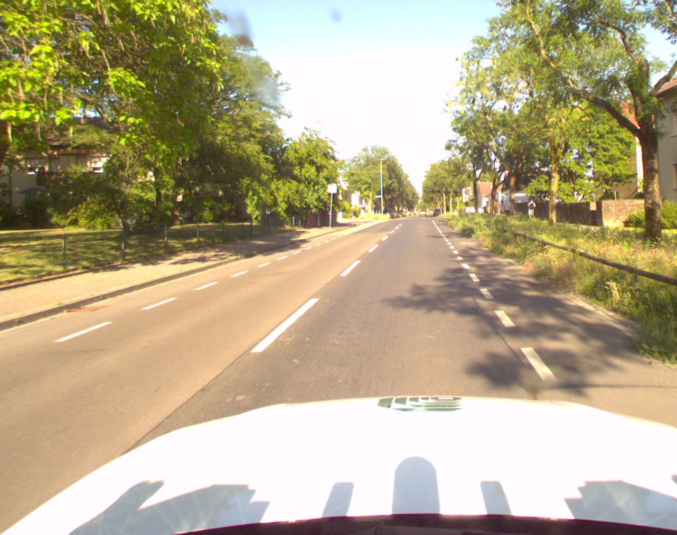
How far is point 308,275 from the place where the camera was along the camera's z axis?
37.8 feet

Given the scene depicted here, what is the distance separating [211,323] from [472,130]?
24.7m

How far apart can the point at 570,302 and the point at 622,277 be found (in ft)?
2.77

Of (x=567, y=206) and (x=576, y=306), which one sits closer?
(x=576, y=306)

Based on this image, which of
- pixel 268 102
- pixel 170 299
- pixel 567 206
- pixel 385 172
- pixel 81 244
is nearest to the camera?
pixel 170 299

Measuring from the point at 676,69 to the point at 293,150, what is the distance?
27.8 metres

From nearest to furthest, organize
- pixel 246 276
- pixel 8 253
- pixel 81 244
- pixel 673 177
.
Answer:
pixel 246 276 → pixel 8 253 → pixel 81 244 → pixel 673 177

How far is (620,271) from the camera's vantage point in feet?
23.9

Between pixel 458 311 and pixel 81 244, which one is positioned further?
pixel 81 244

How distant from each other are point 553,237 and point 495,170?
25890mm

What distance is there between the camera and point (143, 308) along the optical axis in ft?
28.8

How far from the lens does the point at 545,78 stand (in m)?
11.2

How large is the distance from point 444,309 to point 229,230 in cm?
2309

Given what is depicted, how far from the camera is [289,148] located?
35.9m

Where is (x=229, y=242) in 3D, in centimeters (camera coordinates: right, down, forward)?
(-470, -121, 2389)

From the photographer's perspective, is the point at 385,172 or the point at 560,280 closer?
the point at 560,280

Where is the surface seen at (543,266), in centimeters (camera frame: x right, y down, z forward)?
(417, 0, 1000)

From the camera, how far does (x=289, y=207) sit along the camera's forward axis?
37009 millimetres

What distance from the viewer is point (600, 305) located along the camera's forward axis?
7084 mm

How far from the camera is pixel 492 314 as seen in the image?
676 cm

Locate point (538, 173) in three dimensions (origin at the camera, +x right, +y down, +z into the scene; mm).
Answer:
(16344, -7450, 39319)

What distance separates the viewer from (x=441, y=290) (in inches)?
351

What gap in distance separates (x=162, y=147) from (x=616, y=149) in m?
35.3
